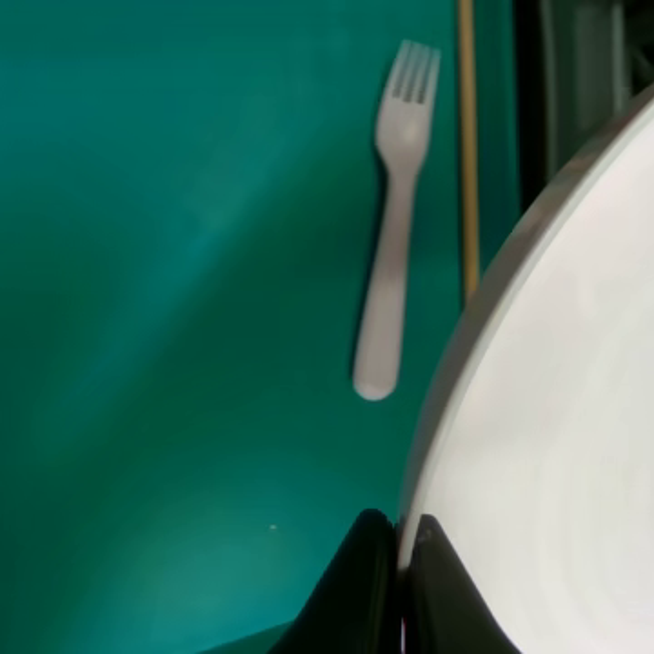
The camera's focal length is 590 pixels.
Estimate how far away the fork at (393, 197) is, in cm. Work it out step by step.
Actual size ≈ 16.2 cm
Endpoints: (367, 399), (414, 44)
Size in pixels = √((414 - 367)² + (399 - 44)²) = 358 px
Distance = focal length × actual size / size in pixels = 590 × 16.2 / 358 = 26.7 cm
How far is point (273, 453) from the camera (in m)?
0.266
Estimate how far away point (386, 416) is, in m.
0.286
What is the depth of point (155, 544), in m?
0.251
